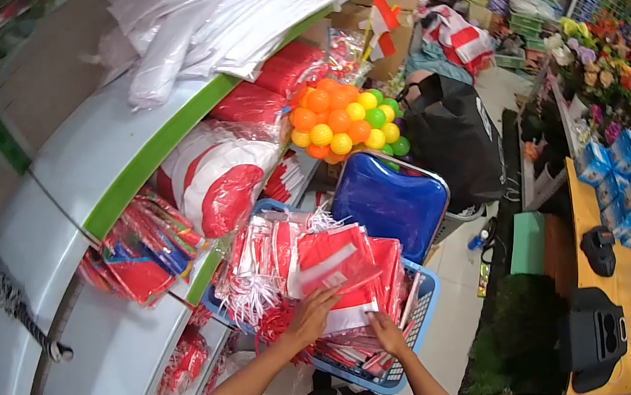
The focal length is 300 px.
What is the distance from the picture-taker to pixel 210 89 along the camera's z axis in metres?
0.47

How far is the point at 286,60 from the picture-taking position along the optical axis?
0.80 metres

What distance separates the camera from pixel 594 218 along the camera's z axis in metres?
0.79

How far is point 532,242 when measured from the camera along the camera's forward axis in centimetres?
122.4

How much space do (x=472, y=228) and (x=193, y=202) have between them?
1453 mm

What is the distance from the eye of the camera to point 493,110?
2205 millimetres

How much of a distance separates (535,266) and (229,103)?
4.933ft

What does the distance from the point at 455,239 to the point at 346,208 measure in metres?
0.93

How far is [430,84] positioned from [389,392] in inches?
37.70

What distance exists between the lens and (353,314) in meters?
0.69

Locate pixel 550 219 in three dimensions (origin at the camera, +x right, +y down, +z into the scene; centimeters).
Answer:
(127.1, 11.9, 122.1)

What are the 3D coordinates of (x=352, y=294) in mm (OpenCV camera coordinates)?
(94, 255, 742)

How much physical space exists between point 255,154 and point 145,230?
0.31 m

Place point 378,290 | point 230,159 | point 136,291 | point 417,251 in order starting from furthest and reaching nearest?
point 417,251 → point 378,290 → point 230,159 → point 136,291

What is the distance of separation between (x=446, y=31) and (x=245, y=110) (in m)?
1.91

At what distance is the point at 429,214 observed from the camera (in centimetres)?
85.1

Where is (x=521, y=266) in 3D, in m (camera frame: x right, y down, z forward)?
(1.020, 0.349, 1.177)

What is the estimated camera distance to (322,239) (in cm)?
84.1

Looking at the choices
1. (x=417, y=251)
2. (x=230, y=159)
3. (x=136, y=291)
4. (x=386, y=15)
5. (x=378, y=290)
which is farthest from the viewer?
(x=386, y=15)

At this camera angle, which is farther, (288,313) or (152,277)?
(288,313)

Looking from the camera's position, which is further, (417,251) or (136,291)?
(417,251)

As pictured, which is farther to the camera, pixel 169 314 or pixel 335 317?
pixel 335 317

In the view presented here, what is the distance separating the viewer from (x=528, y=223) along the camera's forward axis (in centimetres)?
132.0
